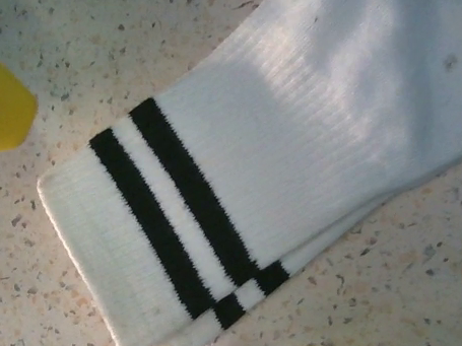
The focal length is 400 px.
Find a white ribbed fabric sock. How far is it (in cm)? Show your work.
Location: (306, 126)
Opposite edges: (241, 25), (368, 211)
Apparent size = √((368 - 241)² + (211 - 25)²) = 225 px
Actual size ≈ 7.4 cm
Depth = focal length · actual size / apparent size = 400 · 7.4 / 225 = 13.2 cm
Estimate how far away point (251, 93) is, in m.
0.132
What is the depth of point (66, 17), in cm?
16.1
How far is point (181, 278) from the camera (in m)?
0.136
